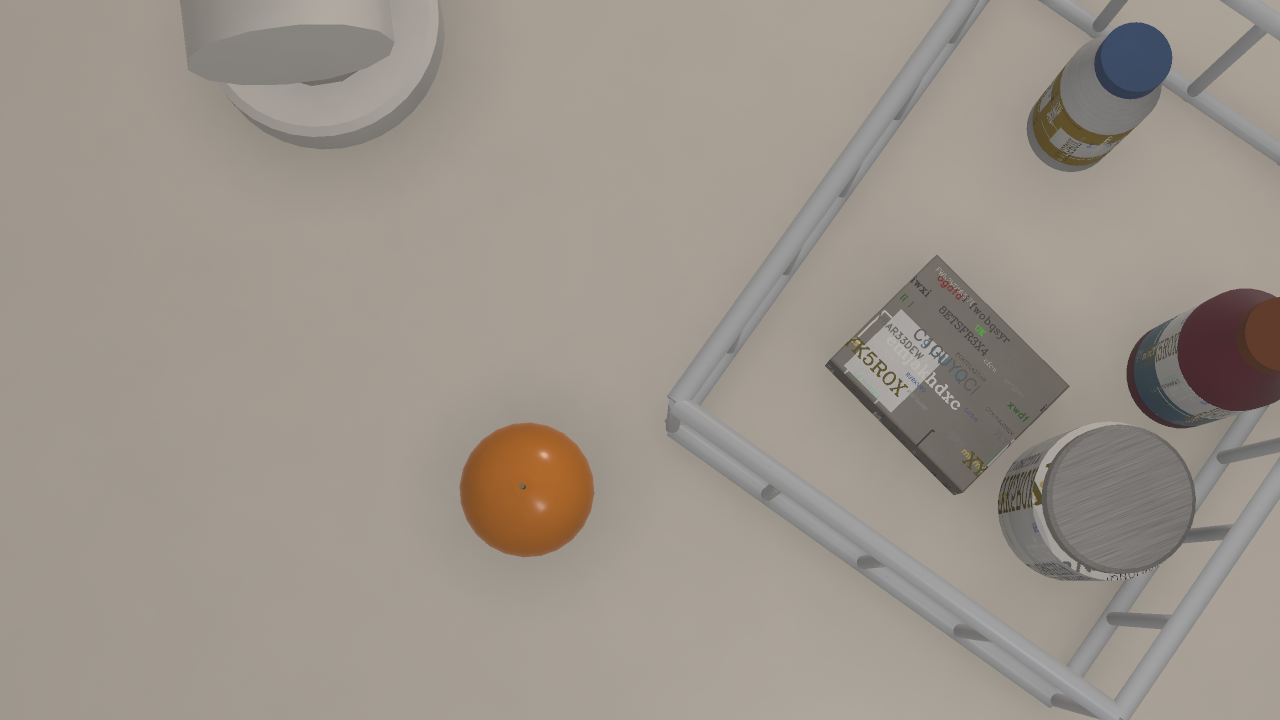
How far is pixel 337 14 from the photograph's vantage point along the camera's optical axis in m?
0.811

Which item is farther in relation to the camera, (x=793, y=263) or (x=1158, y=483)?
(x=793, y=263)

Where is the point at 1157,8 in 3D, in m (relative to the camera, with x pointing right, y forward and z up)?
(0.254, 0.986, 0.172)

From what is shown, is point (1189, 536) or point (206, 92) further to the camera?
point (206, 92)

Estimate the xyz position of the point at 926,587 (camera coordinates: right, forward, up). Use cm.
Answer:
(11.7, 82.1, -9.3)

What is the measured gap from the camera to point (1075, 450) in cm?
85.0

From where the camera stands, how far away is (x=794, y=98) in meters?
0.982

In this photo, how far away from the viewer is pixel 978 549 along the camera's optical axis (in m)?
0.957

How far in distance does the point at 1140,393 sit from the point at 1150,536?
0.119m

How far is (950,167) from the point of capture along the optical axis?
3.207 ft

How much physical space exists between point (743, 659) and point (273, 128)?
335 mm

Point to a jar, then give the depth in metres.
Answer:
(1097, 503), 0.847 metres

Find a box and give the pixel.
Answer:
[946,376]

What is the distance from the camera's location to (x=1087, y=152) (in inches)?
36.74

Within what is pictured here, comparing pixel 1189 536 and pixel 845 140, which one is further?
pixel 845 140

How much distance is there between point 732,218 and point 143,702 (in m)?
0.363

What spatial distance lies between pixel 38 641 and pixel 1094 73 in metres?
0.552

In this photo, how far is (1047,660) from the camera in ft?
2.680

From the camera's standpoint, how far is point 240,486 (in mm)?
962
